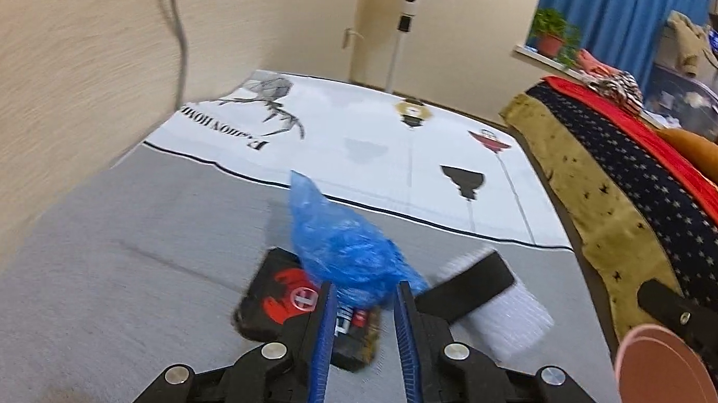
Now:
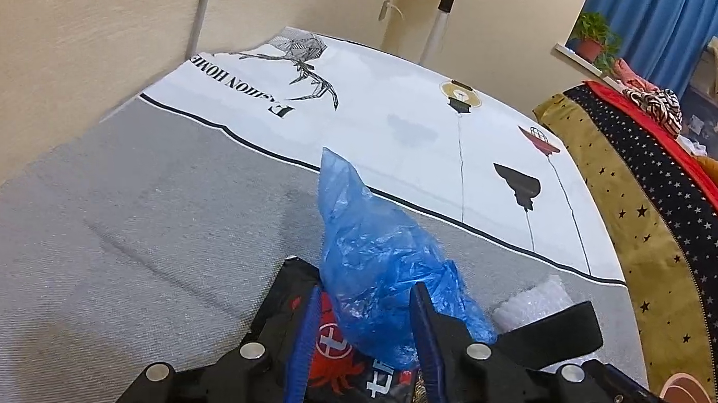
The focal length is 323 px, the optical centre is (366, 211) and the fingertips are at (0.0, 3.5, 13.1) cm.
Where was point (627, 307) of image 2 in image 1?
[574, 268]
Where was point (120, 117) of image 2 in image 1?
[127, 162]
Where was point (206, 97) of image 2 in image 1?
[196, 140]
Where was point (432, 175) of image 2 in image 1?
[382, 182]
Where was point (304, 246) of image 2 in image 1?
[281, 241]
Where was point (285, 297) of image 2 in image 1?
[269, 279]
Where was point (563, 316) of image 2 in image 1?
[475, 266]
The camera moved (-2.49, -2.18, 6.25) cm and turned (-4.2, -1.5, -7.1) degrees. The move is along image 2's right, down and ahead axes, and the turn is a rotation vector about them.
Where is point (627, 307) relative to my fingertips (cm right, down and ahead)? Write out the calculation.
In image 1: (574, 268)
Lens distortion: too large to triangulate
Depth ≈ 20.6 cm
Right of the camera ≈ 23.2 cm
Down from the camera ≈ 8.5 cm
From the fingertips = (right, down, depth) - fingertips = (23.2, 8.5, 20.6) - (0.0, 3.5, 13.1) = (23.2, 5.0, 7.5) cm
If I closed now, would that point be between the fingertips? no
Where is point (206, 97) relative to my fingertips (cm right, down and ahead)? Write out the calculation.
In image 1: (196, 140)
Lens distortion: too large to triangulate
Depth ≈ 24.5 cm
Right of the camera ≈ -14.1 cm
Down from the camera ≈ -9.9 cm
From the fingertips = (right, down, depth) - fingertips = (-14.1, -9.9, 24.5) - (0.0, 3.5, 13.1) = (-14.1, -13.4, 11.4) cm
If I closed now, would that point be between the fingertips? no
